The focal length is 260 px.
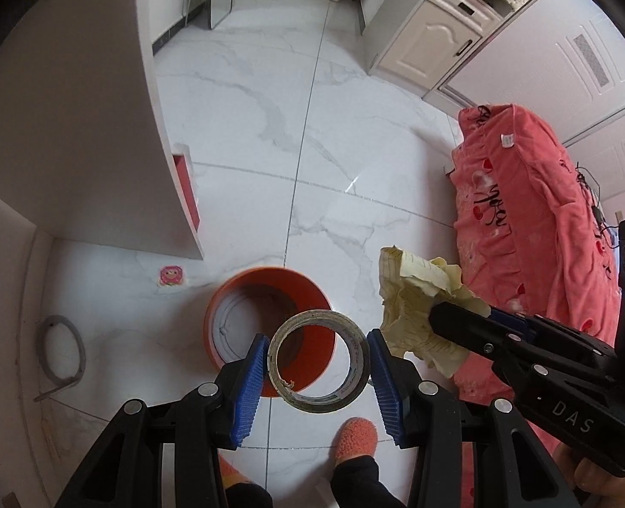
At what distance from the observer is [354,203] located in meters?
0.817

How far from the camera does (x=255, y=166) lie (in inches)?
29.63

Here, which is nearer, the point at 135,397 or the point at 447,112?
the point at 135,397

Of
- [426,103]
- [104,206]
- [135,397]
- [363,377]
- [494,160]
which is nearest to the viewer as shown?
[363,377]

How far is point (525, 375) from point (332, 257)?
0.684m

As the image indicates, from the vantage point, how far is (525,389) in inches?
2.21

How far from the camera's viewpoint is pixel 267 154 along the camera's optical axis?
77.8 centimetres

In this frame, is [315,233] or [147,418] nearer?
[147,418]

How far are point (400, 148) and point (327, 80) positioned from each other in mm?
442

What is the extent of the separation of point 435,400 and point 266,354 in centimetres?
7.7

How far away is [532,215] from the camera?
525 millimetres

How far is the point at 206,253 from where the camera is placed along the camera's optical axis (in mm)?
644

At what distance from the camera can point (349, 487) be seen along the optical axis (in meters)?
0.400

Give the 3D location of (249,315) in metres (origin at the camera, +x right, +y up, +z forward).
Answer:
(-0.155, -0.149, 0.616)

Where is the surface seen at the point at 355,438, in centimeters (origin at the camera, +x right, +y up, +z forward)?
(11.6, -49.1, 56.7)

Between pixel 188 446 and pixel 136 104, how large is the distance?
234mm

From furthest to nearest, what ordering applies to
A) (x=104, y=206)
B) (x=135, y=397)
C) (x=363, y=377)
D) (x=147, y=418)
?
1. (x=135, y=397)
2. (x=104, y=206)
3. (x=363, y=377)
4. (x=147, y=418)

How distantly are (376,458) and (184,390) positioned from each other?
60.3cm

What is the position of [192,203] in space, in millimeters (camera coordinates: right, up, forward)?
(-255, 111, 510)

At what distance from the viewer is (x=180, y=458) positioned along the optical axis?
42mm

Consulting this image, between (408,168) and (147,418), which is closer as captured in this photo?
(147,418)

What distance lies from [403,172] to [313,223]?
0.448 m

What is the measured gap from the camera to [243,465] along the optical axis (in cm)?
50.6
